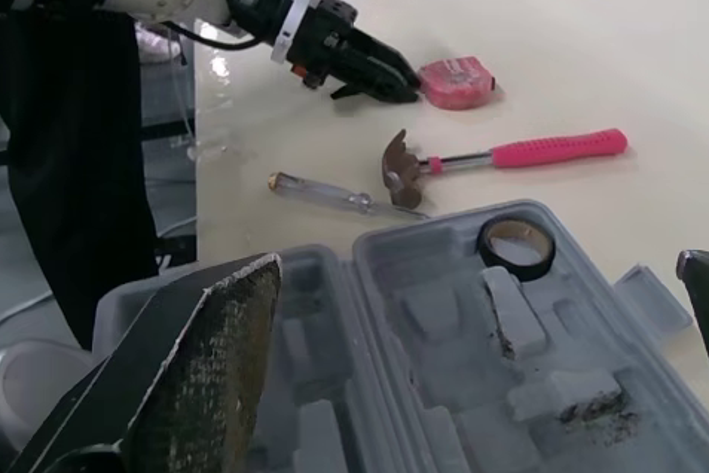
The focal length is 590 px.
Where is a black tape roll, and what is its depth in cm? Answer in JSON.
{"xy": [506, 228], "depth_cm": 34.3}
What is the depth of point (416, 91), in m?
0.493
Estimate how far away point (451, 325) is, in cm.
29.5
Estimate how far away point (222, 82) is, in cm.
50.6
